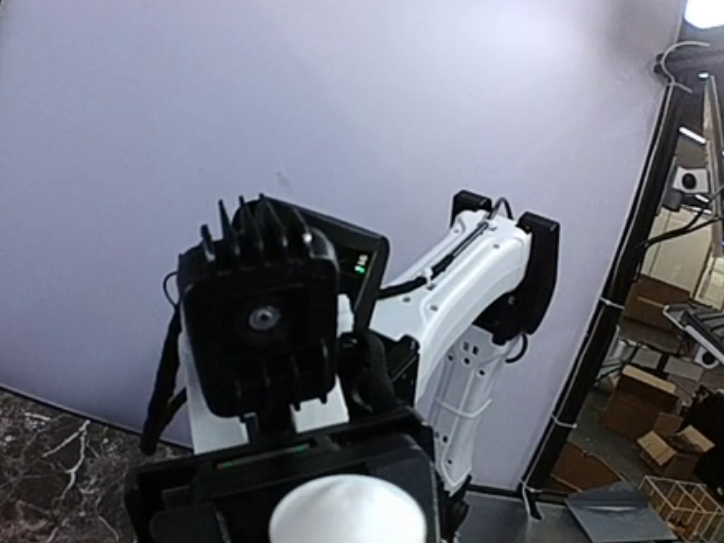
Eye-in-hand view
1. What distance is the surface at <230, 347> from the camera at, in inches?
Its depth is about 5.7 in.
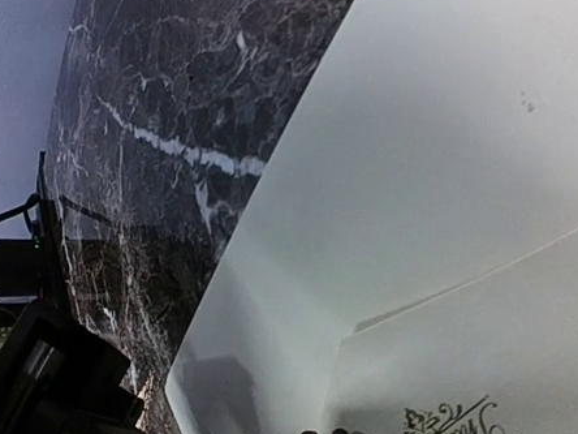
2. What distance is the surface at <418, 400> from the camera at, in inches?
Its depth is about 3.1 in.
